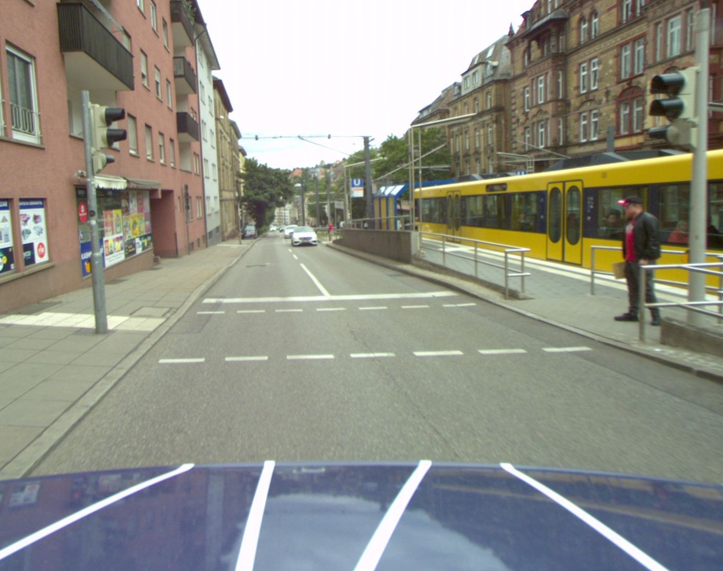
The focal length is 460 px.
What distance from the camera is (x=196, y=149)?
86.7ft

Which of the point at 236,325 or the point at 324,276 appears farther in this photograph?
the point at 324,276

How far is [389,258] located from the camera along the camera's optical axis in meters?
18.0

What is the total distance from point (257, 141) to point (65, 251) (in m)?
12.9

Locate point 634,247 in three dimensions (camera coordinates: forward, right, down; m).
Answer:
(6.98, 3.51, -0.56)

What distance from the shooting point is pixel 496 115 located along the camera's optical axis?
50097 millimetres

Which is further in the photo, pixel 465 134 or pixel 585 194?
pixel 465 134

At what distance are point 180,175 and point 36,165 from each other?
14309 mm

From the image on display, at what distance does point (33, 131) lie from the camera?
756 cm

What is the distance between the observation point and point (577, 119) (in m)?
38.7

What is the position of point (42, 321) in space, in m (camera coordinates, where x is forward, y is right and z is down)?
(6.83, -5.26, 0.64)

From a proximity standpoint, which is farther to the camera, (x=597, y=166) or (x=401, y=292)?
(x=597, y=166)

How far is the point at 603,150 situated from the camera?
119 feet

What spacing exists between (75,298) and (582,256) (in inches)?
470

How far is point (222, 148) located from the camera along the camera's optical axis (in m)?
41.8

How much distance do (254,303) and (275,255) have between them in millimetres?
15000

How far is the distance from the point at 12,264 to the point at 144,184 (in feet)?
23.9

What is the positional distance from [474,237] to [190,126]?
1446 cm

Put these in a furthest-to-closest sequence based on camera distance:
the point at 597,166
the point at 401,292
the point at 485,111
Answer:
the point at 485,111 > the point at 597,166 > the point at 401,292

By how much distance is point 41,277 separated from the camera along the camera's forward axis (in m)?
7.78

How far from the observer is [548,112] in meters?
40.4

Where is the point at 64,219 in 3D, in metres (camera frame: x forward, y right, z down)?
(8.73, -6.35, -1.36)

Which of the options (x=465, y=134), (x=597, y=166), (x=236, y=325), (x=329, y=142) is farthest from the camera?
(x=465, y=134)
